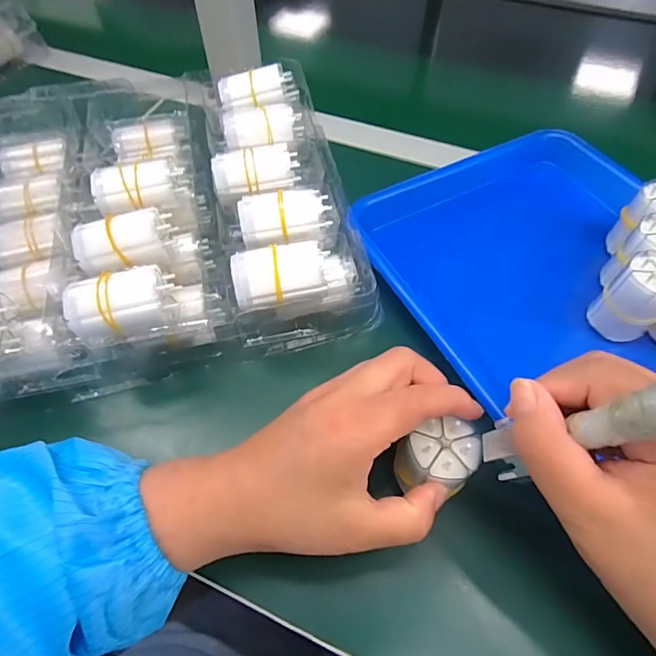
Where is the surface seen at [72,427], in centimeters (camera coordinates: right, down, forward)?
(-19.0, 7.4, 33.3)

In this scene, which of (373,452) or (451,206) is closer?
(373,452)

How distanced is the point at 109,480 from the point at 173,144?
1.069 feet

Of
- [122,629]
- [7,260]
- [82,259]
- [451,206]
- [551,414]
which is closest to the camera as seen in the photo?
[551,414]

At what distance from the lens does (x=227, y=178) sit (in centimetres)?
33.2

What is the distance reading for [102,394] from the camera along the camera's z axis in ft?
1.048

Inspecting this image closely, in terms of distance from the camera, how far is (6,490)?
8.88 inches

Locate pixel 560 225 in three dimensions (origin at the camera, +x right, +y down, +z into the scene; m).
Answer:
(0.222, -0.098, 0.428)

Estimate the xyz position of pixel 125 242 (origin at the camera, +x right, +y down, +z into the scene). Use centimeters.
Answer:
(-13.4, -5.7, 29.5)

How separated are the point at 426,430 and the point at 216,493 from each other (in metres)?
0.114

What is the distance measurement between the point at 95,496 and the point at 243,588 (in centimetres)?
9.2

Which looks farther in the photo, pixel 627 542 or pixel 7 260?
pixel 7 260

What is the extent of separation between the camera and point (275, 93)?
1.285 feet

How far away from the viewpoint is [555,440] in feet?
0.601

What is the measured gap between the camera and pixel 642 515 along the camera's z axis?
167mm

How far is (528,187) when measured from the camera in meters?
0.435

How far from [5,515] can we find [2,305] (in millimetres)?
131

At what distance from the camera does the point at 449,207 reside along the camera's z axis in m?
0.413

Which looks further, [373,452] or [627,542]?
[373,452]

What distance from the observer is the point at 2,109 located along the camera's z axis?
0.407 meters

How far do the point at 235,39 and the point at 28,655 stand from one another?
486 millimetres

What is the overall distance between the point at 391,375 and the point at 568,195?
0.310 m

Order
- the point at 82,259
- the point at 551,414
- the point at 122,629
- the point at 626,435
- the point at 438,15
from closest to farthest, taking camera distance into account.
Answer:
the point at 626,435 → the point at 551,414 → the point at 122,629 → the point at 82,259 → the point at 438,15
